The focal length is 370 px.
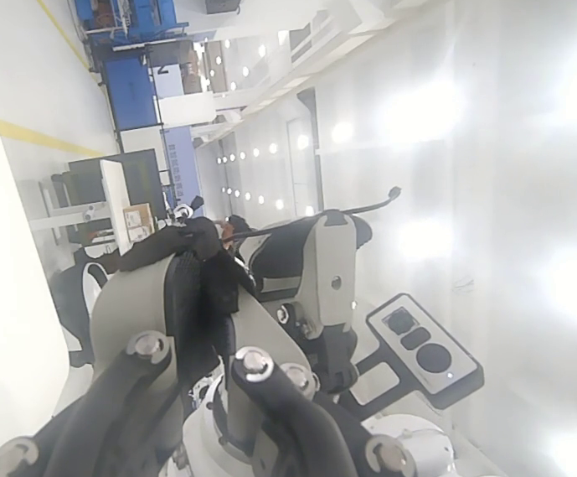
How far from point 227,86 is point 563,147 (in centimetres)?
504.8

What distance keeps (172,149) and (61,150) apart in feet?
10.86

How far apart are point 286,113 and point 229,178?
166.4 cm

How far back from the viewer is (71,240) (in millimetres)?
2687

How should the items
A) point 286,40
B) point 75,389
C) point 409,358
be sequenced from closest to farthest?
point 409,358
point 75,389
point 286,40

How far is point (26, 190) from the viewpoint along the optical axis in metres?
2.25

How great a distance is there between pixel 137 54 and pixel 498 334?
21.106 feet

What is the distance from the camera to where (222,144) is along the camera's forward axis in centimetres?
722.7

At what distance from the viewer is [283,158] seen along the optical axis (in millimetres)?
7629

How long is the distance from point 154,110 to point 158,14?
1437 mm

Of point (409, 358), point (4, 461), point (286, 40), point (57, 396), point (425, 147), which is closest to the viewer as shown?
point (4, 461)

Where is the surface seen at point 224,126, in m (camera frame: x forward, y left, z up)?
(7.092, 1.301, 2.087)

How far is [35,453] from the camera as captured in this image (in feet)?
0.22

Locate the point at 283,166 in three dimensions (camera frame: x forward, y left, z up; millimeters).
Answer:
(7633, 211, 1389)

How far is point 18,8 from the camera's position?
279.6 centimetres

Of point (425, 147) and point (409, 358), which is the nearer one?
point (409, 358)

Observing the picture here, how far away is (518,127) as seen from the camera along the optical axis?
4561mm

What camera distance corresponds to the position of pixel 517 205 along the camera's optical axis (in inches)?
180.99

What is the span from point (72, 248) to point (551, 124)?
181.36 inches

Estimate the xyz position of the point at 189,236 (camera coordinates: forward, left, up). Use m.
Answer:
(0.130, 0.037, 0.000)

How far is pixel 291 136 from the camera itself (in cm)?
755.4

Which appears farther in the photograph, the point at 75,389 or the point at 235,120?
the point at 235,120

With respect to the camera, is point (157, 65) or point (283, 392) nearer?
point (283, 392)
